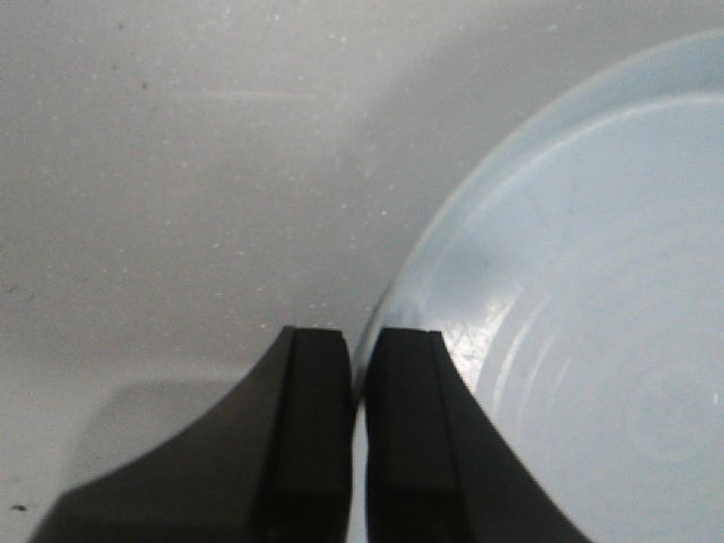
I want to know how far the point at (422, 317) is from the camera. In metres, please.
0.134 m
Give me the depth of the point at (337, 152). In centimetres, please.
12.2 cm
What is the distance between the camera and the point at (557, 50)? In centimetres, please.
12.4 cm
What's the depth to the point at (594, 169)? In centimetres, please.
13.3 cm
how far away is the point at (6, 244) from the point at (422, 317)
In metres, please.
0.092 m
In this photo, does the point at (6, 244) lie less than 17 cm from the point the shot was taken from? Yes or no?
Yes
